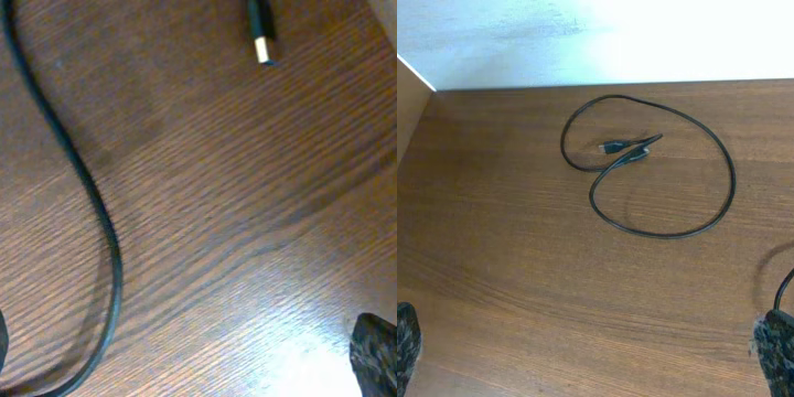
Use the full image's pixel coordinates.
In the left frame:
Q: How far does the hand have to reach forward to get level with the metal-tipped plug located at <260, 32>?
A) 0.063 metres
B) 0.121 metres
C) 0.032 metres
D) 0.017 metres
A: B
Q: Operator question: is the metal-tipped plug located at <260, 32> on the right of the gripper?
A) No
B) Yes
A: B
